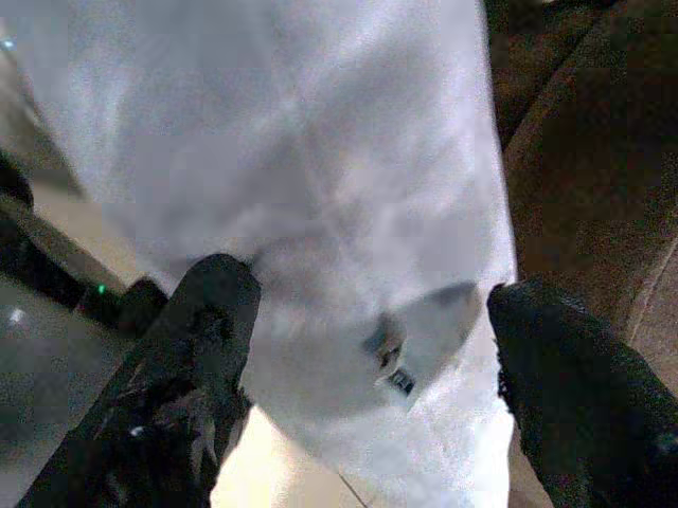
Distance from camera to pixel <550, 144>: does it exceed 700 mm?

no

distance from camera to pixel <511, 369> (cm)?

I'd estimate 8.6 cm.

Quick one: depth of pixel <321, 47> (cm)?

Maybe 7.8 cm.

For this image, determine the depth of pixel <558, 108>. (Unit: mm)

Approximately 371 mm.

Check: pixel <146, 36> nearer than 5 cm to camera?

no

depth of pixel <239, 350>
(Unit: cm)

Around 8.1 cm.

